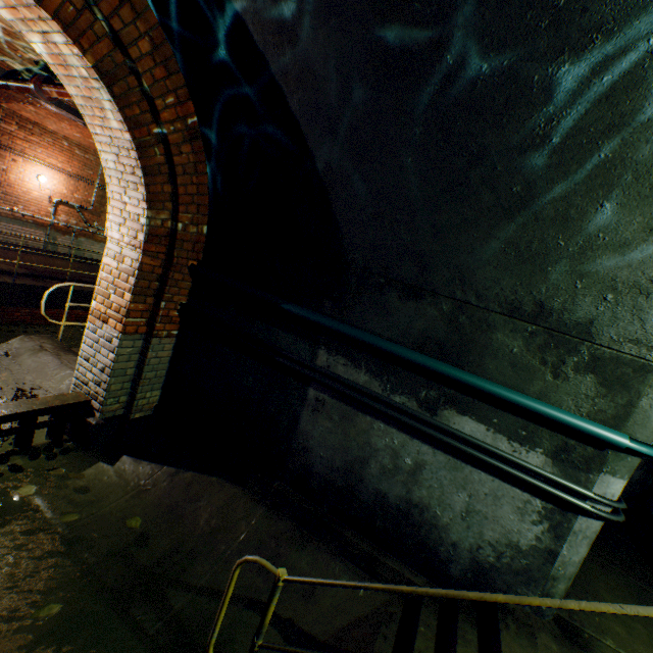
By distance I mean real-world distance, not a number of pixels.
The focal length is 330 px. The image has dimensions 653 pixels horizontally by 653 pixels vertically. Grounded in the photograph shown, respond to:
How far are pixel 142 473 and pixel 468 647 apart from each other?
349 cm

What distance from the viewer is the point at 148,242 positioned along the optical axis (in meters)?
3.62

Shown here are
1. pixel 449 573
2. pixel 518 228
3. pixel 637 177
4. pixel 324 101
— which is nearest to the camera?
pixel 637 177

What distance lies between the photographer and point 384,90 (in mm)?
2330

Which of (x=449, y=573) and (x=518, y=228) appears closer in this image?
(x=518, y=228)

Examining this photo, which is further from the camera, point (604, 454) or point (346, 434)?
point (346, 434)

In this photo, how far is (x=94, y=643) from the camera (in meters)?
2.38

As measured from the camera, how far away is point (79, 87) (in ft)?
9.82

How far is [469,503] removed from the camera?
2.90m

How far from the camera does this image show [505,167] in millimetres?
2270

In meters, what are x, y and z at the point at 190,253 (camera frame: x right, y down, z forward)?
(-1.65, -0.89, 3.97)

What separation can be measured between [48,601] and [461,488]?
345cm

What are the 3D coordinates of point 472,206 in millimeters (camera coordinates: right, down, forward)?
(1131, -926, 2521)

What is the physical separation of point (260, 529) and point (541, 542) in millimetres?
2565

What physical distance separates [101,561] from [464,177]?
14.2 feet

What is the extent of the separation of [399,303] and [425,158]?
1.22m

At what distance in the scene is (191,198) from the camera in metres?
3.71

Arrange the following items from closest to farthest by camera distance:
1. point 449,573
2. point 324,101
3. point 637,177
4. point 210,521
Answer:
point 637,177 → point 324,101 → point 449,573 → point 210,521

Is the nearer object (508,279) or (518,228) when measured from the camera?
(518,228)

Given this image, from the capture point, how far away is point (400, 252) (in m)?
2.98

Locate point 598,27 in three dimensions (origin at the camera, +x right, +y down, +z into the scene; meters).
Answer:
(1.33, -1.47, 1.60)

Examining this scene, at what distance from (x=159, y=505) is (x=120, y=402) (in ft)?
4.56

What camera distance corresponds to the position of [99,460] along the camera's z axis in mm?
3799
